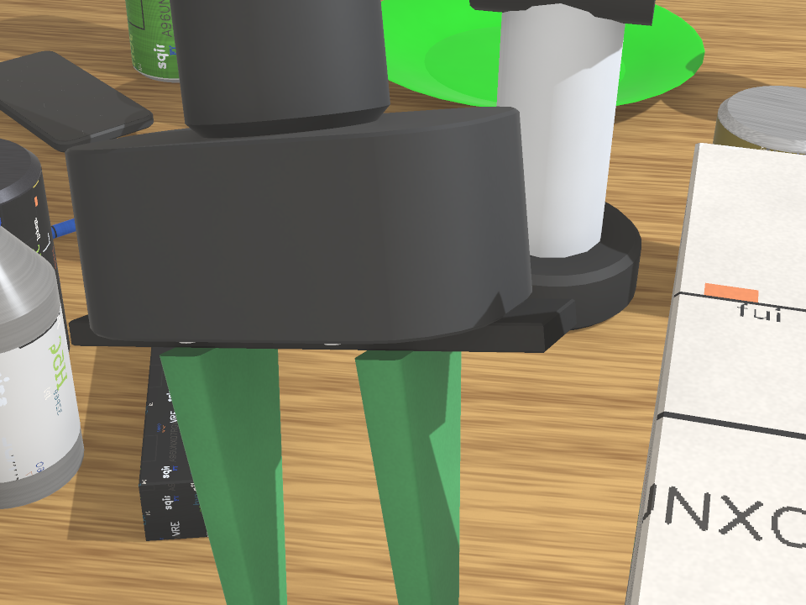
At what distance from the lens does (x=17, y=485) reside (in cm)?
54.9

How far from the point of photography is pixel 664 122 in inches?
35.04

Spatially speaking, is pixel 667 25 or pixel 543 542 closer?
pixel 543 542

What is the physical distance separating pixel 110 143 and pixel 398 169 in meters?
0.075

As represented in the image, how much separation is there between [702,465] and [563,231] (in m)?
0.506

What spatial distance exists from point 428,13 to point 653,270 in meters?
0.388

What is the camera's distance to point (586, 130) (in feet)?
2.070

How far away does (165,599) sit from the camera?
511mm

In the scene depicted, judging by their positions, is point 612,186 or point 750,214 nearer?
point 750,214

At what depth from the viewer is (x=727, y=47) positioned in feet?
3.303

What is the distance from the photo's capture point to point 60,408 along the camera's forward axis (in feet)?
1.801

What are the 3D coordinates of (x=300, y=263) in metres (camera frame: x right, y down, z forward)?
(-0.020, -0.007, 0.242)

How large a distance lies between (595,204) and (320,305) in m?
0.438

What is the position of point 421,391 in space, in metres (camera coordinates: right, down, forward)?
(0.004, 0.018, 0.262)

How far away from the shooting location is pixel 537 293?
2.150 ft

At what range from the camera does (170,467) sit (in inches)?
20.81

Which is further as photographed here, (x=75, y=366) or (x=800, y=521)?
(x=75, y=366)
